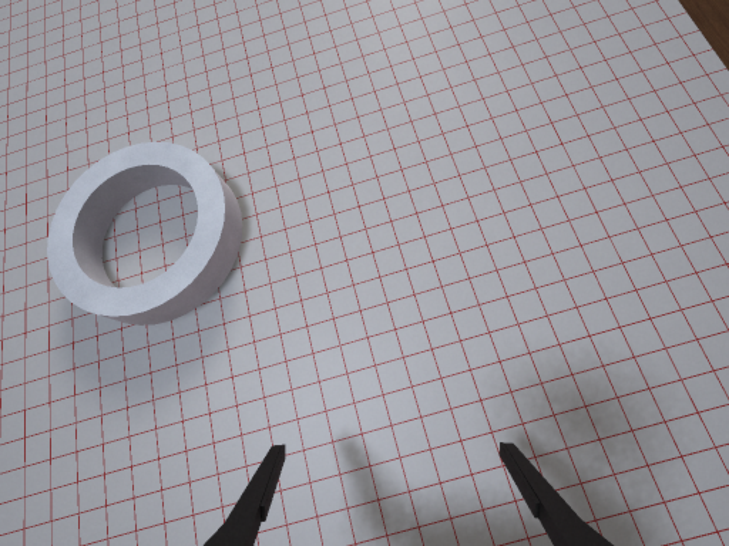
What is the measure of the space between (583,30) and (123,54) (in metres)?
0.32

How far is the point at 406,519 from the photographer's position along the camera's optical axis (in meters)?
0.20

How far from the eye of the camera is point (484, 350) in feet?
0.73

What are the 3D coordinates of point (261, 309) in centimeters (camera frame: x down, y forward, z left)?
(2.0, 24.7, 5.8)

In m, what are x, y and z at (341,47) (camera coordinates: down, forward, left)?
(-0.153, 0.298, 0.016)

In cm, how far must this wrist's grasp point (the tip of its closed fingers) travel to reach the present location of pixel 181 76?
28.9

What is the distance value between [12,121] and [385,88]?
0.27 meters

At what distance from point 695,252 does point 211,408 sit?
263 mm

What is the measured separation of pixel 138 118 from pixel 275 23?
0.385ft

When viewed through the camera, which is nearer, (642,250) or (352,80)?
(642,250)

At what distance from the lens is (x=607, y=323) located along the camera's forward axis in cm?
21.9

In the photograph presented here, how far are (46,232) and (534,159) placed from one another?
308 millimetres

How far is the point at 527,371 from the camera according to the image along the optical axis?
0.712 feet

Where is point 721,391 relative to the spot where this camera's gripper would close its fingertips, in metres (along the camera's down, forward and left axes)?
(-0.011, 0.039, -0.154)

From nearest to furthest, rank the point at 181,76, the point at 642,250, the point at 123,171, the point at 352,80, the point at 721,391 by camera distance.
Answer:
the point at 721,391, the point at 642,250, the point at 123,171, the point at 352,80, the point at 181,76

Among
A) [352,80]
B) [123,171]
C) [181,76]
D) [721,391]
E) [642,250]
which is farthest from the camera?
[181,76]

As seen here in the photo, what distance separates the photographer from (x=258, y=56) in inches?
12.07

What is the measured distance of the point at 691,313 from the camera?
0.21m

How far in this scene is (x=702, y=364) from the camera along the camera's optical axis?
20.7cm

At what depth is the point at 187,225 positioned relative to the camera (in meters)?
0.27

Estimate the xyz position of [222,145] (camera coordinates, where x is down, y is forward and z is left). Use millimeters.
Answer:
(-83, 287, 92)

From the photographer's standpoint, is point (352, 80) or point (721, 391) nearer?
point (721, 391)

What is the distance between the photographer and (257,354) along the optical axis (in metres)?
0.24

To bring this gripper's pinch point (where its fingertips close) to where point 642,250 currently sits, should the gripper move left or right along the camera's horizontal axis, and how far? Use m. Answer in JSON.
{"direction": "right", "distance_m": 0.133}

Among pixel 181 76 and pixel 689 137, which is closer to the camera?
pixel 689 137

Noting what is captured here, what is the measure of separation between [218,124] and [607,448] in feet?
0.95
